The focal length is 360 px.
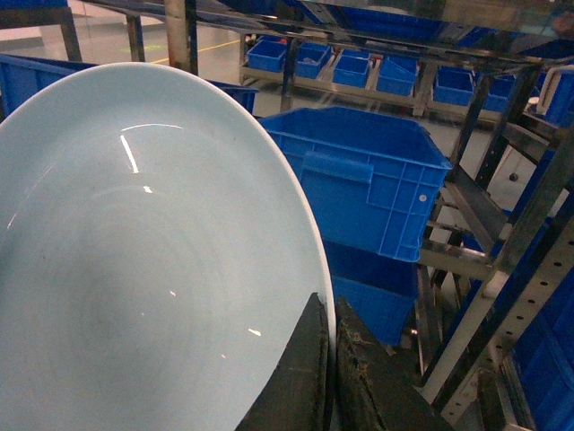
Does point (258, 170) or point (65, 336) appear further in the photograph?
point (65, 336)

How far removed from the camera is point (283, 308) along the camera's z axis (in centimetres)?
10.8

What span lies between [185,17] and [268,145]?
1.980 feet

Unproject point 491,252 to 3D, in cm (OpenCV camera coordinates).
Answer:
(38.9, 5.8, 69.2)

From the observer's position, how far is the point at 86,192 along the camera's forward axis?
141mm

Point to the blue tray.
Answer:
(359, 202)

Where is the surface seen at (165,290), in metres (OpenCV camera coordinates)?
(-0.044, 0.024, 0.126)

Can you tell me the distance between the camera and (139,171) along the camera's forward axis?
135 millimetres

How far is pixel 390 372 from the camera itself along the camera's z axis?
70 mm

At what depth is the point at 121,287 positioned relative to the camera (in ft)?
0.438

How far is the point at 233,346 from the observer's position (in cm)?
11.4

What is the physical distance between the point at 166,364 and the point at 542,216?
2.114ft

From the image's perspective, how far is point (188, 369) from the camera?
0.118 meters

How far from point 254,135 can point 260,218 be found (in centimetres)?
2.6

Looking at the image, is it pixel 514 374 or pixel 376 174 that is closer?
pixel 376 174

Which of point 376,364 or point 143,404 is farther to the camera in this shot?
point 143,404

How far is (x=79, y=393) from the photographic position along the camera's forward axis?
0.127m

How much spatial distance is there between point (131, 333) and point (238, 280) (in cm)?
4.7
